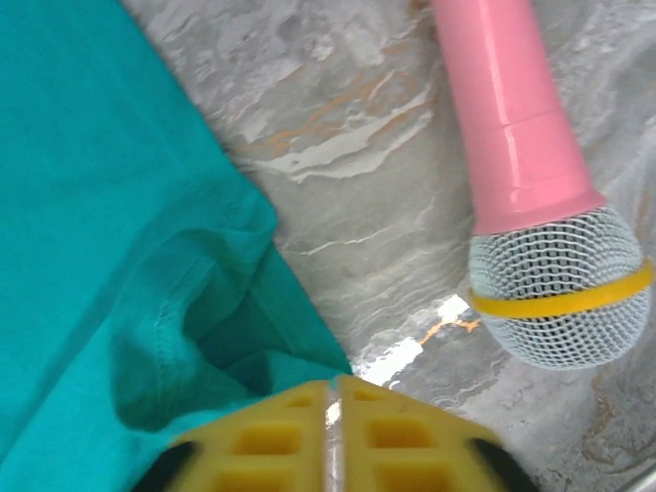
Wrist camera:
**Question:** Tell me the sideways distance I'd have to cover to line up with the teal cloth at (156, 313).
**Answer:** It's 6.9 cm to the left.

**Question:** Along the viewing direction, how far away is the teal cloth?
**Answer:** Around 15.8 cm.

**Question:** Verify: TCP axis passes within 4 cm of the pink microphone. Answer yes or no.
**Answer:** No.

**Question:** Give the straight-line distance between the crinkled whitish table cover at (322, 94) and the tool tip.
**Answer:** It measures 10.6 cm.

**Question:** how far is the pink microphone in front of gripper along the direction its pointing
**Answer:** 2.6 cm ahead.

